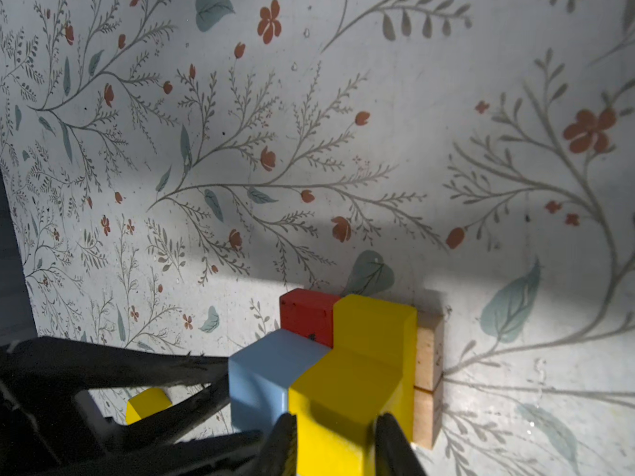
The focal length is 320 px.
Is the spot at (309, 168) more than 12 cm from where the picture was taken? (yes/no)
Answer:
yes
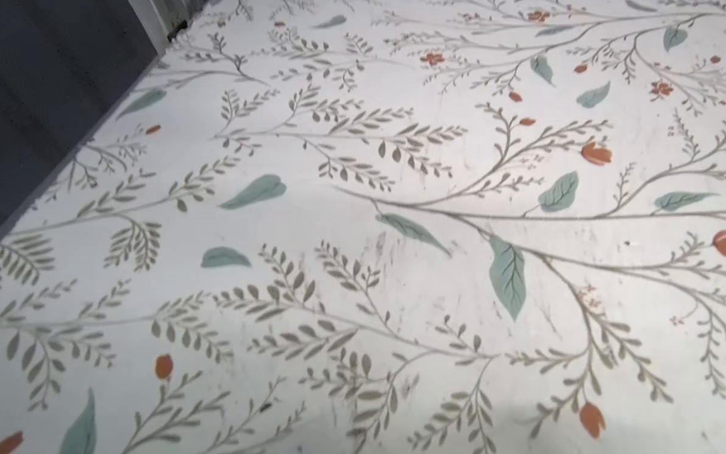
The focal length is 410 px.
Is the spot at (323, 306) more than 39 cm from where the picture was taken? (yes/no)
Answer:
no
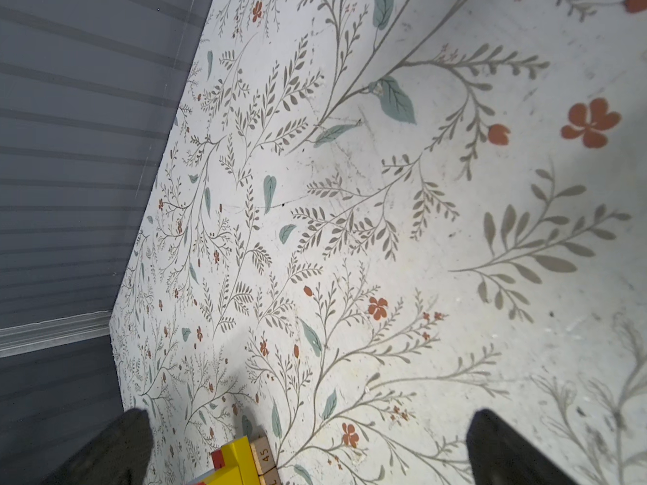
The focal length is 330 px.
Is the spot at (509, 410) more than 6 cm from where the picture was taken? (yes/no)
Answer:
yes
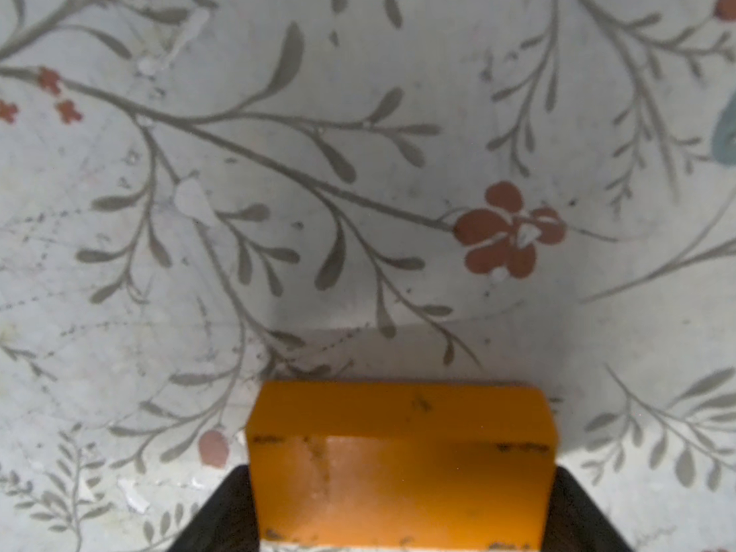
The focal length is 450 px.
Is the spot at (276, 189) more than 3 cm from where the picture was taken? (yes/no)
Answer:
yes
